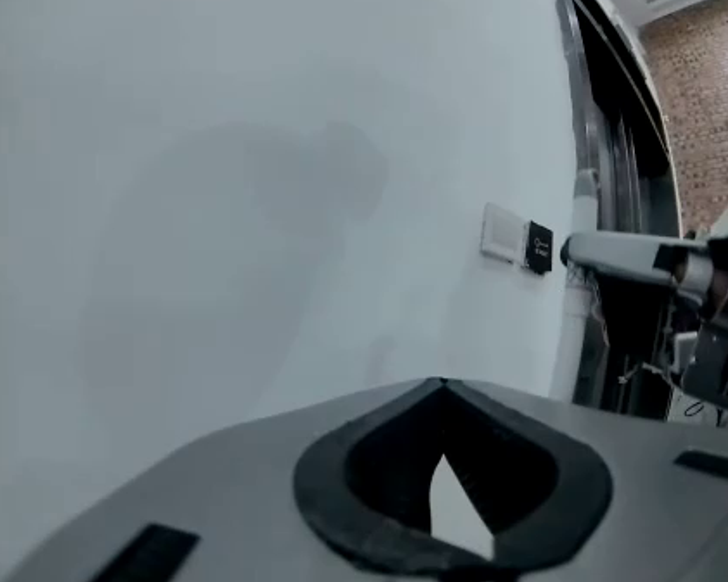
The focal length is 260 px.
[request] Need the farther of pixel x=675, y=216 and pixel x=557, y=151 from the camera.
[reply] Pixel x=675, y=216.
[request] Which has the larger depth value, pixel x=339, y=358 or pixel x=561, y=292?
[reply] Pixel x=561, y=292.
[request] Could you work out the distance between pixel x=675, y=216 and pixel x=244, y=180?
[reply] 279.8 cm.
